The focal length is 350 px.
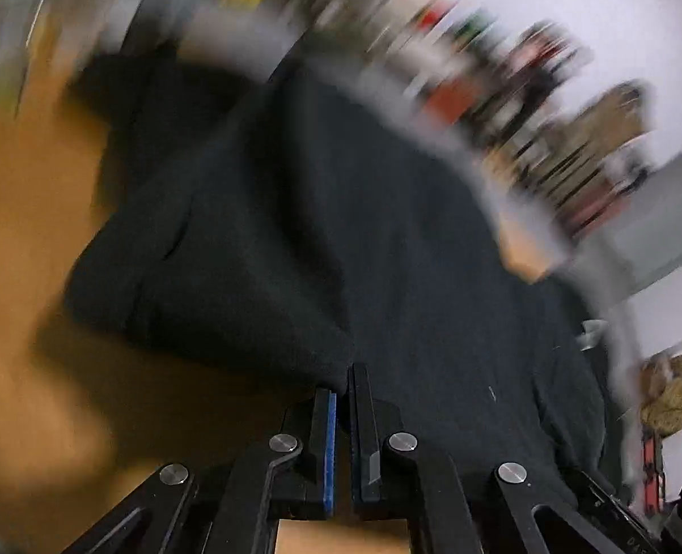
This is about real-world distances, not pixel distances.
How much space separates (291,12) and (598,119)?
246.2 cm

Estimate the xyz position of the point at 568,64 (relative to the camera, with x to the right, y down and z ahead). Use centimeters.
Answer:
(132.8, -125.5, 141.1)

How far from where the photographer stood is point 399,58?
200.4 centimetres

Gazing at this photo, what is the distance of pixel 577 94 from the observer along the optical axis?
81.10 inches

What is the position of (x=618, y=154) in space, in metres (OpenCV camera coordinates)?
(2.325, -1.043, 2.073)

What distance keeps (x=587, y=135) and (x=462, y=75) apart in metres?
1.226

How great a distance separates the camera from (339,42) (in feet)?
5.568

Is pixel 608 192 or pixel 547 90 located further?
pixel 608 192

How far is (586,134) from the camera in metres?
2.122

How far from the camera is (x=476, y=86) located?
1.876 m

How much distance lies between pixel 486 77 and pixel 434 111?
0.423 meters

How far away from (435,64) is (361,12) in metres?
0.621

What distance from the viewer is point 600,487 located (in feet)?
0.436

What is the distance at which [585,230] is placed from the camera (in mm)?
2454

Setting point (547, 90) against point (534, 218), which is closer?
point (547, 90)

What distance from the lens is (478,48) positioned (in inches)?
75.04

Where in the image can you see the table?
(5, 247)
